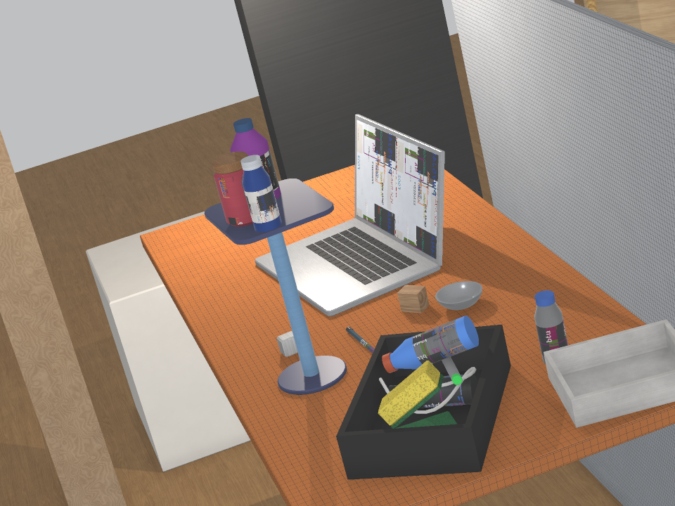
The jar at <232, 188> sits 2.4 metres from the camera.
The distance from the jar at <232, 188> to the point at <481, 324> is 0.5 metres.
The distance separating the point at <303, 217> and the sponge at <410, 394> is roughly 0.3 metres.
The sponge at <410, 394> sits 2.2 metres from the camera.
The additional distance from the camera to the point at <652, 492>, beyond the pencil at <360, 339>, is 0.6 metres.
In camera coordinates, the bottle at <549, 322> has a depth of 2.4 metres.
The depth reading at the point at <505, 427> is 2.3 metres.
